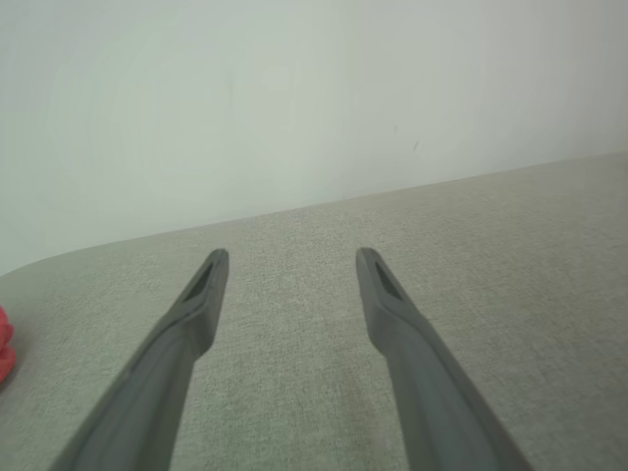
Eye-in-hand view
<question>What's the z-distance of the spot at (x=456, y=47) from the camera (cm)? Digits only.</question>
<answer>47.0</answer>
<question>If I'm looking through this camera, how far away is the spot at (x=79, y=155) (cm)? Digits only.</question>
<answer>43.5</answer>
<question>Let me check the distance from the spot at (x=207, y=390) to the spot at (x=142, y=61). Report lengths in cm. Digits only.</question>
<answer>43.0</answer>
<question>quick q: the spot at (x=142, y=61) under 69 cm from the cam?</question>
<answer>yes</answer>
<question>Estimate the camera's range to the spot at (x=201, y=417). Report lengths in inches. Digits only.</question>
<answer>5.8</answer>
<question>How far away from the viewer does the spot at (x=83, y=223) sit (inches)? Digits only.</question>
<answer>18.8</answer>
